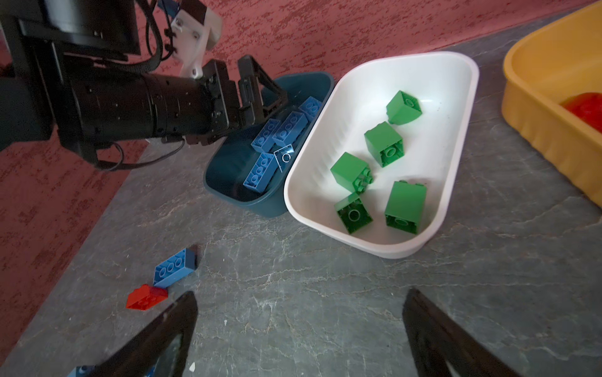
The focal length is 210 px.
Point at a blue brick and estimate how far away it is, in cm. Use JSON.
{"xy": [260, 176], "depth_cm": 35.7}
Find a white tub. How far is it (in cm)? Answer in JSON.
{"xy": [437, 76], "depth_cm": 26.9}
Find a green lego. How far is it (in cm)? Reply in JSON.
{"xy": [383, 139], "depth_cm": 26.6}
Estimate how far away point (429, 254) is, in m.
0.214
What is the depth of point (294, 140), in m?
0.395
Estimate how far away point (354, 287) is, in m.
0.228
